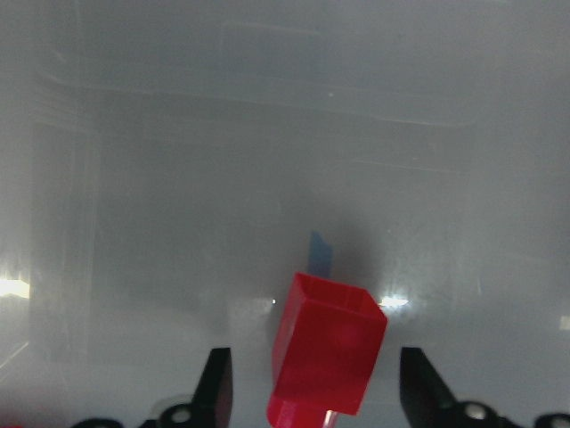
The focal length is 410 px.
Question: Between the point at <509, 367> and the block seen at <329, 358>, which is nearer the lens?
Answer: Going with the block seen at <329, 358>.

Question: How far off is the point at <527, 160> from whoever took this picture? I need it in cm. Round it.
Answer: It's roughly 17 cm from the lens.

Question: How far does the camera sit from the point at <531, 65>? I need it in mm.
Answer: That's 168 mm.

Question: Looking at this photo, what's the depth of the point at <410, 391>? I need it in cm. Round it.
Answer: Estimated at 14 cm.

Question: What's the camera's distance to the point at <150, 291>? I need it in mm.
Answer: I'd say 168 mm.

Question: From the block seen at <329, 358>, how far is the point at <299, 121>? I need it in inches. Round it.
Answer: Around 4 in, point to point.

